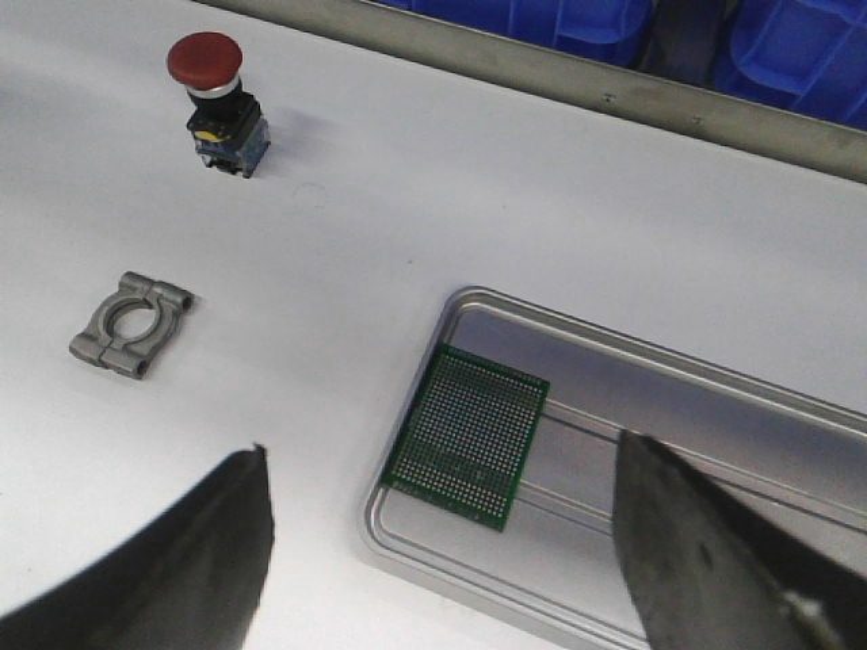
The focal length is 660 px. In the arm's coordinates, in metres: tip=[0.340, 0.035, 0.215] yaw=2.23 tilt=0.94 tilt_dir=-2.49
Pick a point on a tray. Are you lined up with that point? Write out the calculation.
Tray: at (787, 450)
Spot straight below the gripper: (441, 639)
Gap right in the image ≈ 0.166 m
Gap up in the image ≈ 0.076 m
Image right, in the arm's axes = (cos(yaw), sin(yaw)) = (cos(2.23), sin(2.23)) = (-0.612, 0.790)
Image up, in the arm's axes = (-sin(yaw), cos(yaw)) = (-0.790, -0.612)
Move = gap right × image right + gap up × image up = 0.166 × (-0.612, 0.790) + 0.076 × (-0.790, -0.612) = (-0.162, 0.085) m
Target = tip + move = (0.340, 0.035) + (-0.162, 0.085) = (0.178, 0.120) m
Length of the move = √((-0.162)² + 0.085²) = 0.183 m
Lined up (within 0.02 m)? 0.183 ≥ 0.02, so no
